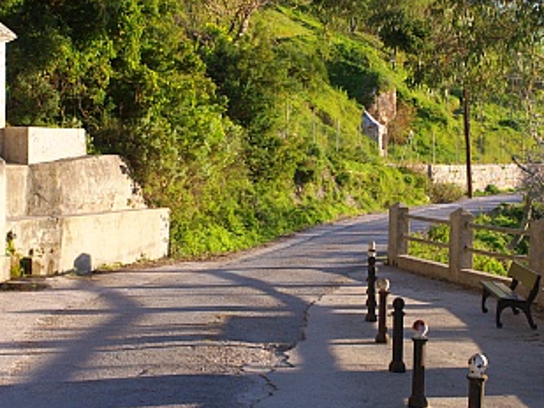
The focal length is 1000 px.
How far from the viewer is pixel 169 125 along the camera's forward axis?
24387 mm

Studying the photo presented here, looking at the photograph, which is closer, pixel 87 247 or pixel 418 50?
pixel 87 247

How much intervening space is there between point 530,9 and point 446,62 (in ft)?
15.7

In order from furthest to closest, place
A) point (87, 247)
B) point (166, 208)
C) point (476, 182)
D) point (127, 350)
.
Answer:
point (476, 182) → point (166, 208) → point (87, 247) → point (127, 350)

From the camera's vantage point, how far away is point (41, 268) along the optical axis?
677 inches

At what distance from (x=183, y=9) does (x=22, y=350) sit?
26.1m

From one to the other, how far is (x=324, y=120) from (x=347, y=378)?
39.2m

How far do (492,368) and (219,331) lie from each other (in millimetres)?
3294

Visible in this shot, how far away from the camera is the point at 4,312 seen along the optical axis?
1300 centimetres

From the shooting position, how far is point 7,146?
18046 millimetres

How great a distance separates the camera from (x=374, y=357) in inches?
441

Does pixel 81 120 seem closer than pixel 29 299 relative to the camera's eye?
No

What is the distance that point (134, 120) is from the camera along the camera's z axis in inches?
931

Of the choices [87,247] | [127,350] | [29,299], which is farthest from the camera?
[87,247]

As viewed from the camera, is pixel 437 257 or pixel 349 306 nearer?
pixel 349 306

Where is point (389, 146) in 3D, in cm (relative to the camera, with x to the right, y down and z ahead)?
(624, -305, 5394)

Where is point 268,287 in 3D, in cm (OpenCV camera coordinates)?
(-6, 141, 1697)

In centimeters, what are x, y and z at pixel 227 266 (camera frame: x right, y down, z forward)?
(-91, 129, 2070)

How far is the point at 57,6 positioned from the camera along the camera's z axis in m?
22.0

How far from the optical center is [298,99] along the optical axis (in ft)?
152

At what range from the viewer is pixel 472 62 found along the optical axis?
2010cm

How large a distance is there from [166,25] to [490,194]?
2944 centimetres

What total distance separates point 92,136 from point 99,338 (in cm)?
1211
